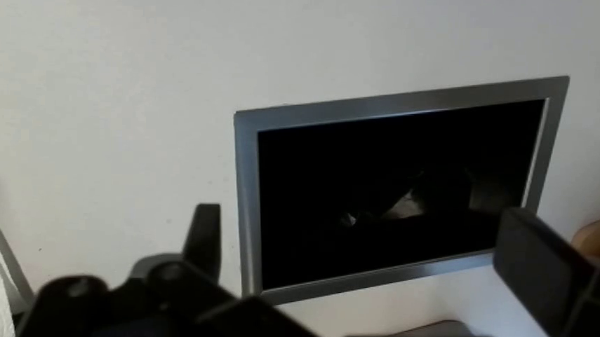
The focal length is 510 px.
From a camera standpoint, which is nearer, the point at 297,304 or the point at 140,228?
the point at 140,228

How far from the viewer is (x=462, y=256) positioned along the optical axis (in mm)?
513

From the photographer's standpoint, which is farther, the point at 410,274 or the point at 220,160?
the point at 410,274

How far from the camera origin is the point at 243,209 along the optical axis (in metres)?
0.415

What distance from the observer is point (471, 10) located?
397mm

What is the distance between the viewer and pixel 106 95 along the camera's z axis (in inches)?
13.43

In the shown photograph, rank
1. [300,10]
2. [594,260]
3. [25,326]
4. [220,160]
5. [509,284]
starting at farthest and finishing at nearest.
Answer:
[594,260] → [220,160] → [300,10] → [509,284] → [25,326]

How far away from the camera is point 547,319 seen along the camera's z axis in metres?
0.137

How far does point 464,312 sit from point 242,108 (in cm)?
33.8

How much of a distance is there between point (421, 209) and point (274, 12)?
0.740 feet

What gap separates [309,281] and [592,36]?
12.34 inches

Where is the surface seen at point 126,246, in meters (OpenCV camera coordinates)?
(-0.137, 0.062, 0.396)

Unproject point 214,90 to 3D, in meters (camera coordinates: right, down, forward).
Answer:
(-0.061, -0.056, 0.363)

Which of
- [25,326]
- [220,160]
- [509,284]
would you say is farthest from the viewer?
[220,160]

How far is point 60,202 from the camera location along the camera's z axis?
364 millimetres

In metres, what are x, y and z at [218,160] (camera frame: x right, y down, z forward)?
(-0.062, -0.006, 0.388)

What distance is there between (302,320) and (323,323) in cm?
2.3

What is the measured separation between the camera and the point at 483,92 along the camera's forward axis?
0.434 m

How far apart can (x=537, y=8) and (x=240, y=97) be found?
24.1 centimetres

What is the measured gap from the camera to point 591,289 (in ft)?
0.373

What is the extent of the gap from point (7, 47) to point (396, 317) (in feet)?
1.374

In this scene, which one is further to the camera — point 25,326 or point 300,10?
point 300,10

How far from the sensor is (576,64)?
1.471ft
